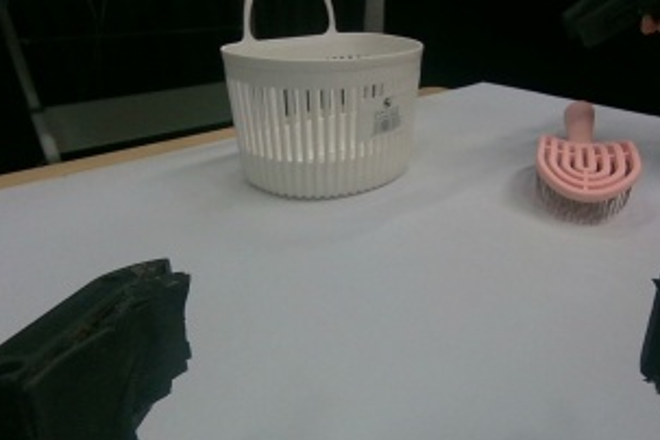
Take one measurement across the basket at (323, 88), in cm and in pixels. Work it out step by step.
Physical size ≈ 13.9 cm
Edge pixels: (229, 99), (414, 99)
Size in the image = 414 - 229 = 185 px
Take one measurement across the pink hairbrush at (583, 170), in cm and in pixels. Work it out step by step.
Physical size ≈ 8.1 cm
Edge pixels: (547, 135), (621, 206)
Size in the image = √((621 - 547)² + (206 - 135)²) = 103 px
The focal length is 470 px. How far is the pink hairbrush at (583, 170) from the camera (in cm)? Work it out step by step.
Distance from the camera = focal length · physical size / size in the image = 470 · 8.1 / 103 = 37.0 cm
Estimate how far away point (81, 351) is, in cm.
6.2
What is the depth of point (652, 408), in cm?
19.6
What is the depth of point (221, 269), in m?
0.282
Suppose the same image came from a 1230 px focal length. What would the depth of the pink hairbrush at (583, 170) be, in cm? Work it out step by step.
Distance from the camera = focal length · physical size / size in the image = 1230 · 8.1 / 103 = 96.7 cm
